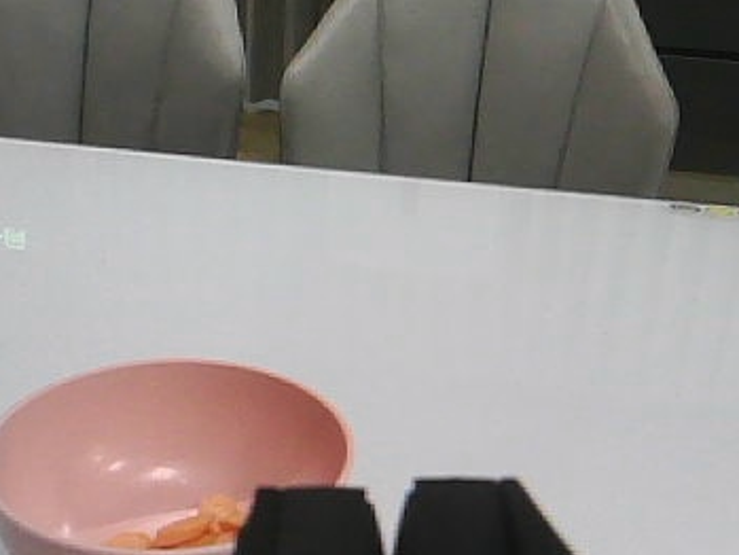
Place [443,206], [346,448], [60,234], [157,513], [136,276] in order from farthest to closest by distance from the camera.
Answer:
1. [443,206]
2. [60,234]
3. [136,276]
4. [157,513]
5. [346,448]

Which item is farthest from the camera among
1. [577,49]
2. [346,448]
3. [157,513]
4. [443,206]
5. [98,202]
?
[577,49]

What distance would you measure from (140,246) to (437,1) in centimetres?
72.8

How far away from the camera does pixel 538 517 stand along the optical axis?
4.07 inches

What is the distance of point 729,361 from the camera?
2.077 feet

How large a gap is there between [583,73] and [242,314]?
78.4cm

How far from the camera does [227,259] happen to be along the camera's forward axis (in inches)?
28.55

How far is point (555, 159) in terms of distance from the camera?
1.31 meters

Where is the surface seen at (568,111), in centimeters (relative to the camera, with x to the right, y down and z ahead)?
(24.8, -20.7, 130.2)

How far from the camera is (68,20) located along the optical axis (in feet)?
4.57

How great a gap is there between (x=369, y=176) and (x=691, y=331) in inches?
14.13

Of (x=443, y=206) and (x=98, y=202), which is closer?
(x=98, y=202)

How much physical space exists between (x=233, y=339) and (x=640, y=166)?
765mm

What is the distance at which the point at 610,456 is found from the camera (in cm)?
51.8

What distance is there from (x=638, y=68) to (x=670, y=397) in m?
0.74

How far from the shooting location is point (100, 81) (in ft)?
4.60

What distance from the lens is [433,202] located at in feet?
2.88

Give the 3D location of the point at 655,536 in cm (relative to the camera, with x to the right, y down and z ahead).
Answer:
(12.5, 11.4, 45.9)

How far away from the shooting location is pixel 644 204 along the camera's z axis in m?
0.92

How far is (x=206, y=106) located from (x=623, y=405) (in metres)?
0.86

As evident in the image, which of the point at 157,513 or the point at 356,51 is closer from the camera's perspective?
the point at 157,513

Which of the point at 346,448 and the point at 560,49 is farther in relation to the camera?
the point at 560,49

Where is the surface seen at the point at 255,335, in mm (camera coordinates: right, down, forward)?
(-68, 34, 615)
